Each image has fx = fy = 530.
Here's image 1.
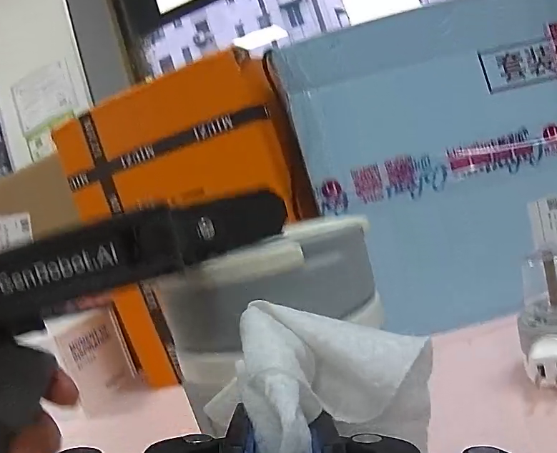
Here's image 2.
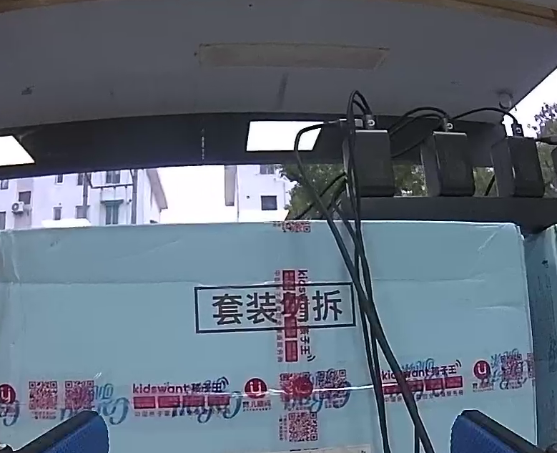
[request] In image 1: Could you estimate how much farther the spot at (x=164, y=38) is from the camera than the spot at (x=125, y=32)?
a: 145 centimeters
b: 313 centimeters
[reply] a: 145 centimeters
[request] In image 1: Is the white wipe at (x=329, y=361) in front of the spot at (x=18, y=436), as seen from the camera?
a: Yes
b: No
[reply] a: Yes
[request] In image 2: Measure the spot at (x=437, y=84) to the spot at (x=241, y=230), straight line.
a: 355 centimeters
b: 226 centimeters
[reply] a: 355 centimeters
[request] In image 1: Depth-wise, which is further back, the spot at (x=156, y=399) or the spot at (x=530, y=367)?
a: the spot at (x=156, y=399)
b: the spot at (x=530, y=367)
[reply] a: the spot at (x=156, y=399)
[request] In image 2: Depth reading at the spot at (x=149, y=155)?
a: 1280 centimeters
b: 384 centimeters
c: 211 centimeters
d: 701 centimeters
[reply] b: 384 centimeters
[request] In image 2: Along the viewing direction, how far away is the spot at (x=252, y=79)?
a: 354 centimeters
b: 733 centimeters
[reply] a: 354 centimeters
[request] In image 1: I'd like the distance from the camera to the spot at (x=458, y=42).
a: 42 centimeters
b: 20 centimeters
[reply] a: 42 centimeters
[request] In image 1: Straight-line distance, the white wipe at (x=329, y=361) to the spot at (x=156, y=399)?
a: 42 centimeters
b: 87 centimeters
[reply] a: 42 centimeters
